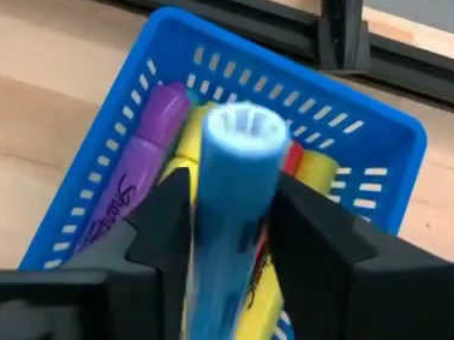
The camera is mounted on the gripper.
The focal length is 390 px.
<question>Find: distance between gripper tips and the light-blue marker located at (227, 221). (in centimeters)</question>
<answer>2.6 centimeters.</answer>
